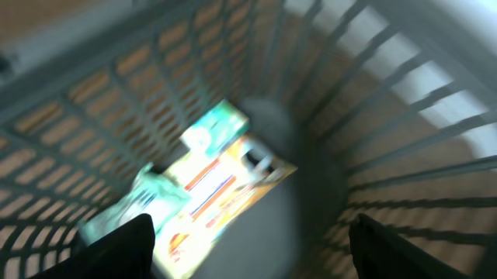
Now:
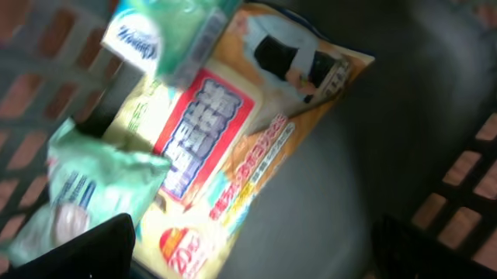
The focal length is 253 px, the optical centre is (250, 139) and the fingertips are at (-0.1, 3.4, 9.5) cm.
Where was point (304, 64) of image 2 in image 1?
[264, 165]
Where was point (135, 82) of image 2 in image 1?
[182, 153]
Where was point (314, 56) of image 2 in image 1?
[271, 162]
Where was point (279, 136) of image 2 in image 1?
[247, 194]
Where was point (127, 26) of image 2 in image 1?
[197, 132]
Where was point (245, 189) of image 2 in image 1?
[226, 216]
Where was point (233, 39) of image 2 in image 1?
[237, 146]
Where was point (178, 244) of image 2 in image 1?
[180, 242]
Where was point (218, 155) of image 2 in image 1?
[216, 197]
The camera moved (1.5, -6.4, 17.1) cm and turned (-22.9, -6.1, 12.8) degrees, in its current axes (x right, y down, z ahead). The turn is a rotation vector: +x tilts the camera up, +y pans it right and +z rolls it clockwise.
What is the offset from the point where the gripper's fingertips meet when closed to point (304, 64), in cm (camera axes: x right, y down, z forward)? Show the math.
Match in image 1: (264, 165)
Lens distortion: small, but the shift is too small to rely on once the turn is undone
Estimated depth: about 15.1 cm
Right of the camera = (x - centre x) * depth / focal length = (304 - 250) * 15.1 / 253 = 3.2 cm
Down from the camera = (y - centre y) * depth / focal length = (64 - 139) * 15.1 / 253 = -4.5 cm
Offset = (right, down, depth) - fingertips = (3.2, -4.5, 15.1) - (-0.1, 3.4, 9.5) = (3.3, -7.9, 5.6) cm
Would closing now pinch that exact spot? no
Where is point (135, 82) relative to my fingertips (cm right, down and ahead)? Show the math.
Match in image 1: (182, 153)
Lens distortion: small
With the camera's turn undone = (182, 153) rotated by (22.9, 6.1, -12.8) degrees = (201, 63)
Disparity in x = 201 - 135 = 66 px
Pixels from centre = 201 - 250 = -49 px
Depth = (focal length * move right - pixels from centre * move ahead) / disparity = (253 * 1.5 - (-49) * 17.1) / 66 = (379.5 - (-837.9)) / 66 = 1217.4 / 66 = 18.4 cm
Right of the camera = (x - centre x) * depth / focal length = (135 - 250) * 18.4 / 253 = -8.4 cm
Down from the camera = (y - centre y) * depth / focal length = (82 - 139) * 18.4 / 253 = -4.1 cm
Offset = (right, down, depth) - fingertips = (-8.4, -4.1, 18.4) - (-0.1, 3.4, 9.5) = (-8.3, -7.5, 8.9) cm
Would closing now pinch that exact spot? no
